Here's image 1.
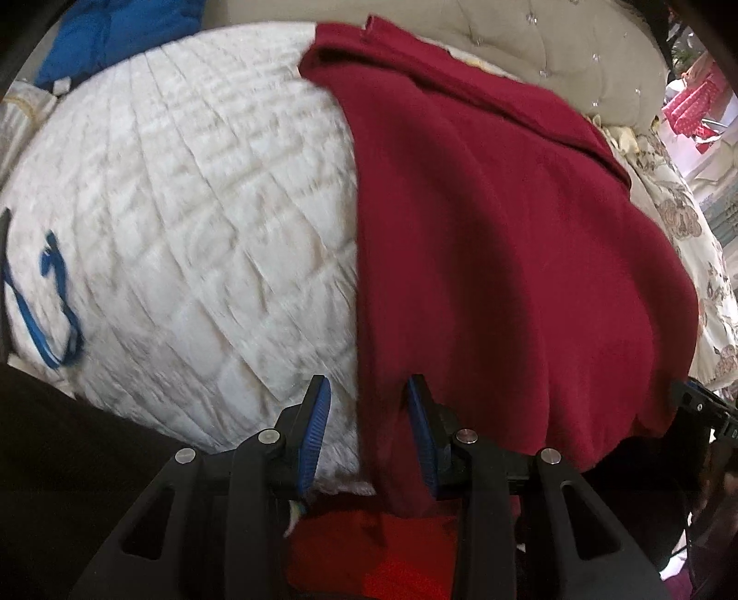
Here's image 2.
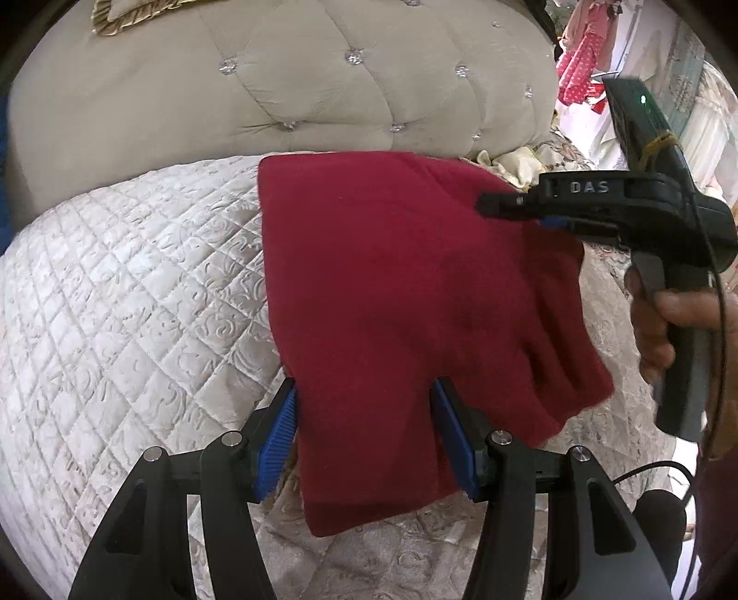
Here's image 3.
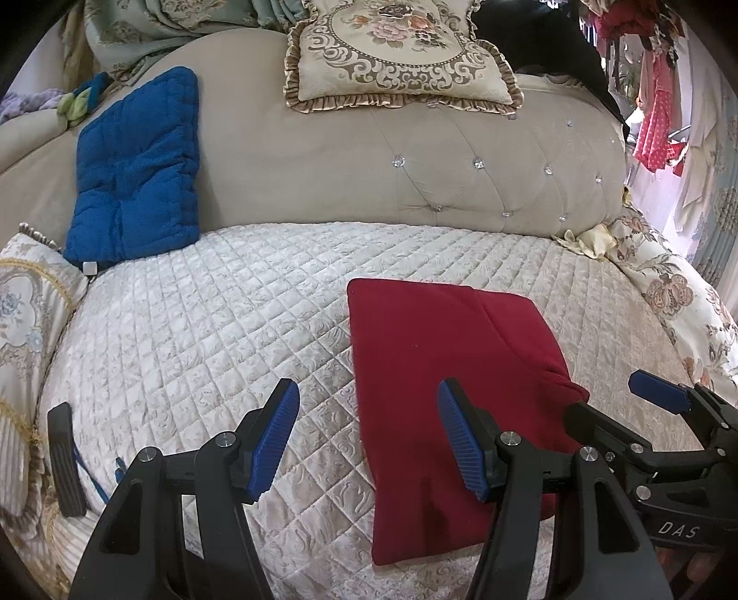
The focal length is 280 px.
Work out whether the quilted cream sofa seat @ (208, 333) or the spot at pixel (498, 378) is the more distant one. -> the quilted cream sofa seat @ (208, 333)
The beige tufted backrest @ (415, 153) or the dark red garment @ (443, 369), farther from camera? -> the beige tufted backrest
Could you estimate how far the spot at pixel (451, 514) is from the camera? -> around 13.6 centimeters
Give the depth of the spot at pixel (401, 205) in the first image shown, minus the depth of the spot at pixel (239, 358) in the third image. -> -17.6 centimeters
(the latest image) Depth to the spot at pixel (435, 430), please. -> around 17.8 centimeters
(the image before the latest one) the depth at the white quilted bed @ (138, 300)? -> around 15.8 centimeters
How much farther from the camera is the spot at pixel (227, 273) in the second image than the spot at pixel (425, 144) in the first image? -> 5.1 centimeters
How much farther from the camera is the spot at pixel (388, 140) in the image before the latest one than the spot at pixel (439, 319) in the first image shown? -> 25.7 centimeters
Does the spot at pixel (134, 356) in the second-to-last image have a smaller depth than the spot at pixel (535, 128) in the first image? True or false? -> true
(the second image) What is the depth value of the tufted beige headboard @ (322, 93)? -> around 28.8 centimeters
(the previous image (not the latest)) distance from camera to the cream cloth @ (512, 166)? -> around 43.5 centimeters
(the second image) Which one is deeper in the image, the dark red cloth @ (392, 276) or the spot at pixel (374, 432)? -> the dark red cloth @ (392, 276)
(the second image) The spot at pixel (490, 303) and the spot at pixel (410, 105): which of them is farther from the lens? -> the spot at pixel (410, 105)
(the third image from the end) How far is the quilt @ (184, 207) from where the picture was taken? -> around 12.1 centimeters
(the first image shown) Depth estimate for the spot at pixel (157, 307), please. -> around 10.7 centimeters
